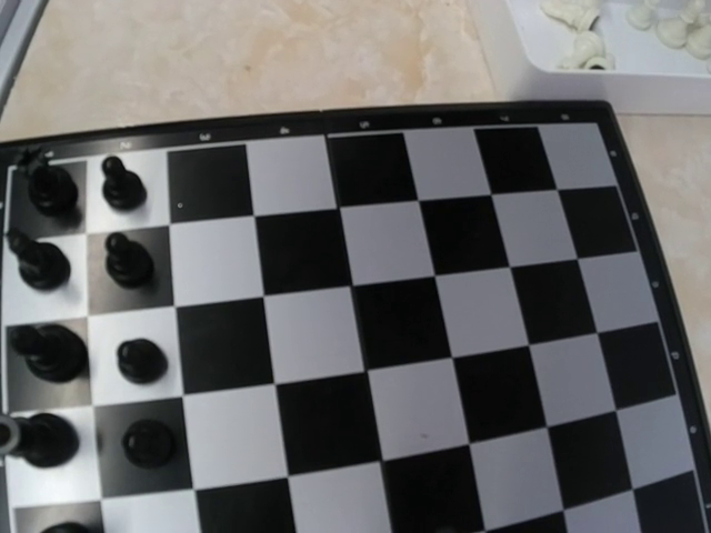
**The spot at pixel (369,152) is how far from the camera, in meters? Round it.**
~0.23 m

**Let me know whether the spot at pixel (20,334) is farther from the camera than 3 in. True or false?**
True

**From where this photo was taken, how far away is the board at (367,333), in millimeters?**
~201 mm

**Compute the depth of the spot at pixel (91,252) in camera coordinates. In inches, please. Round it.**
~8 in

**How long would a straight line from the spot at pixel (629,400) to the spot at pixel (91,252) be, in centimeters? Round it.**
~21 cm

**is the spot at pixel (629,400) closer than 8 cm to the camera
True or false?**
False

